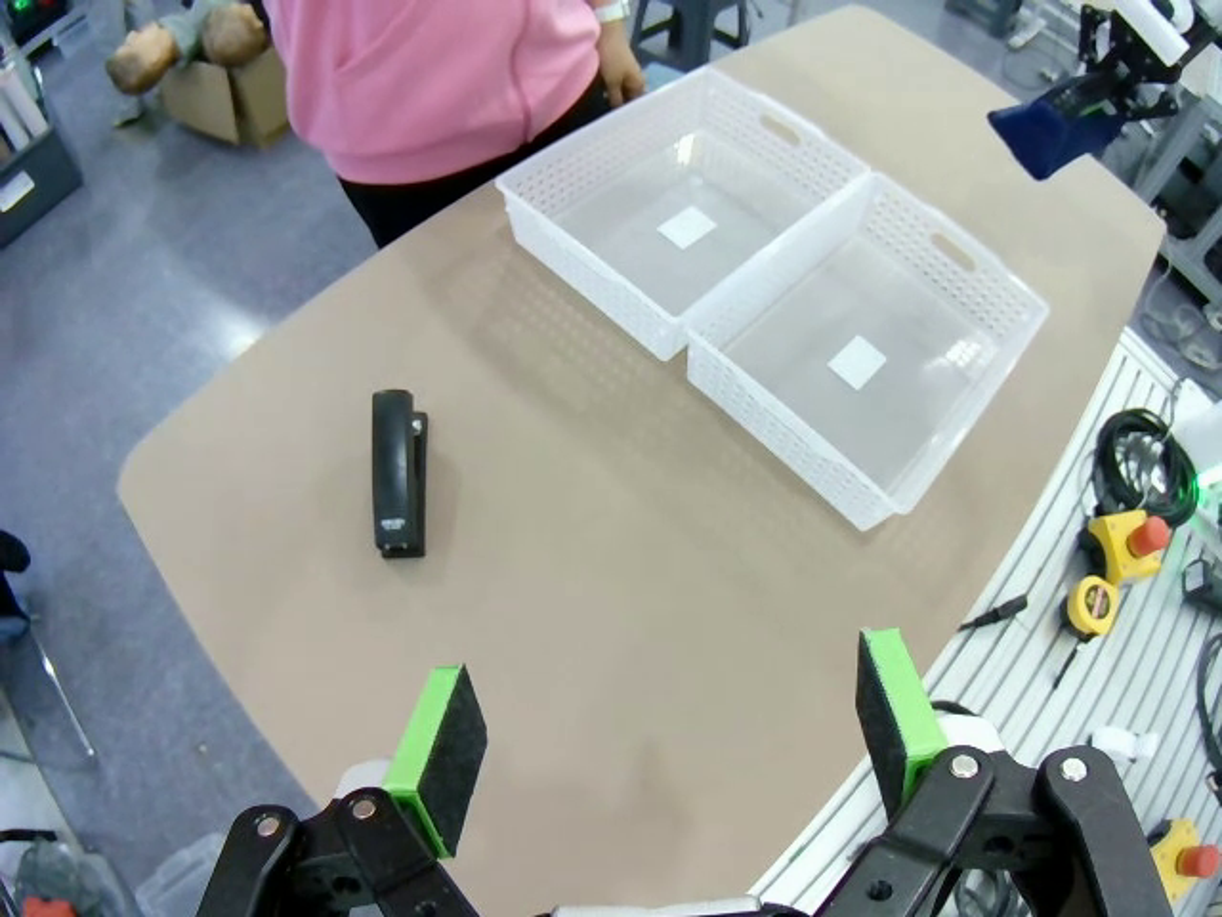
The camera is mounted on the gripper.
object length the stapler at (396, 472):
4.7 in
